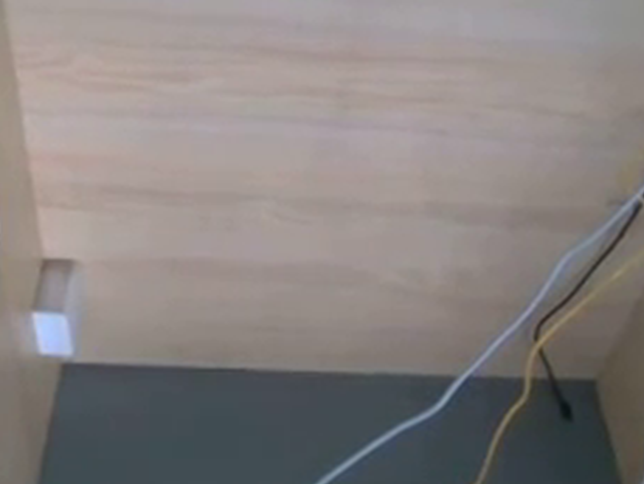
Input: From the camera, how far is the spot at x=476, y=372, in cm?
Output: 123.3 centimetres
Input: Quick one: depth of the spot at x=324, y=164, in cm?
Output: 96.4 centimetres
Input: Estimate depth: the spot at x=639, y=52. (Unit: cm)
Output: 89.0 centimetres
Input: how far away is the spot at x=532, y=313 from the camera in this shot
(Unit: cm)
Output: 116.3 centimetres
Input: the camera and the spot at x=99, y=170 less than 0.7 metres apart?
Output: no
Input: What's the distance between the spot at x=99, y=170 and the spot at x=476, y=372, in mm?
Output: 576 millimetres
